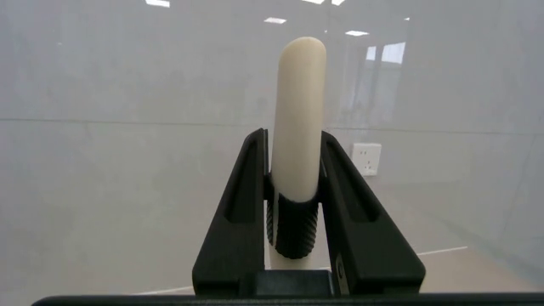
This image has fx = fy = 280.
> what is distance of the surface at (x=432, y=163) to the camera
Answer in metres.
Approx. 0.803 m.
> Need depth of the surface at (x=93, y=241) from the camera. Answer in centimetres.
Approx. 53.5 cm.
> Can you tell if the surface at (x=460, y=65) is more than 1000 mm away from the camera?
No.
